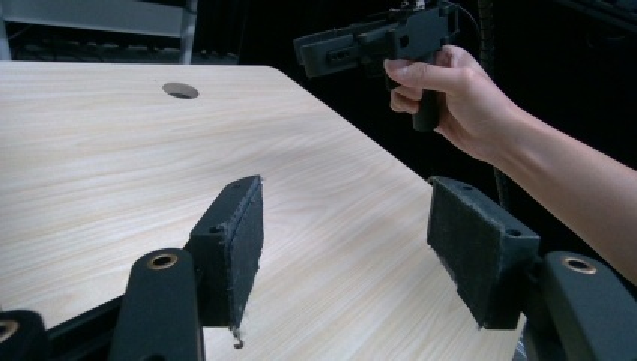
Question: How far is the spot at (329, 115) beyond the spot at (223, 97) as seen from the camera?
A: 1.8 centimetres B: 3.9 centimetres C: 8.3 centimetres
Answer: C: 8.3 centimetres

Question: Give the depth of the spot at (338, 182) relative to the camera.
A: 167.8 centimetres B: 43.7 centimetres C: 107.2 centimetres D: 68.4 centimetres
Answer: B: 43.7 centimetres

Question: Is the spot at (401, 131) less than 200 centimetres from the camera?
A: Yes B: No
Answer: A: Yes

